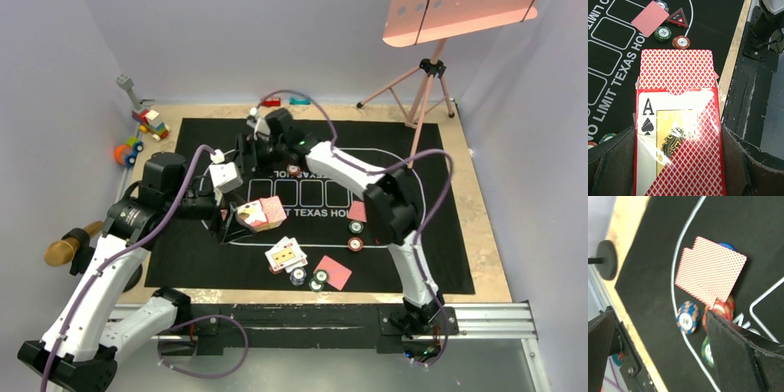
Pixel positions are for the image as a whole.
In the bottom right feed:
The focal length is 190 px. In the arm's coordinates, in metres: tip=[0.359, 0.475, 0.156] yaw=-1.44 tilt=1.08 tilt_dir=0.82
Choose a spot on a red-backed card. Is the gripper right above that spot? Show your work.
Red-backed card: at (711, 269)
Spot straight below the gripper: (742, 307)
Error right in the picture ≈ -0.040 m
Error up in the picture ≈ 0.050 m
Picture right, in the arm's axes = (cos(yaw), sin(yaw)) = (cos(-1.44), sin(-1.44)) = (0.130, -0.991)
Picture up, in the arm's axes = (-sin(yaw), cos(yaw)) = (0.991, 0.130)
Move = error right * picture right + error up * picture up = -0.040 * (0.130, -0.991) + 0.050 * (0.991, 0.130) = (0.044, 0.046) m
Goal = tip + move = (0.359, 0.475) + (0.044, 0.046) = (0.403, 0.521) m
Length of the move = sqrt(0.044^2 + 0.046^2) = 0.064 m
Lined up (within 0.02 m)? 0.064 >= 0.02, so no
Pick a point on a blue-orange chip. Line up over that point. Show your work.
Blue-orange chip: at (687, 317)
Spot straight below the gripper: (742, 307)
Error right in the picture ≈ -0.082 m
Error up in the picture ≈ -0.024 m
Picture right, in the arm's axes = (cos(yaw), sin(yaw)) = (cos(-1.44), sin(-1.44)) = (0.130, -0.991)
Picture up, in the arm's axes = (-sin(yaw), cos(yaw)) = (0.991, 0.130)
Move = error right * picture right + error up * picture up = -0.082 * (0.130, -0.991) + (-0.024) * (0.991, 0.130) = (-0.034, 0.078) m
Goal = tip + move = (0.359, 0.475) + (-0.034, 0.078) = (0.325, 0.553) m
Length of the move = sqrt((-0.034)^2 + 0.078^2) = 0.085 m
Lined up before moving (within 0.02 m)? 0.085 >= 0.02, so no
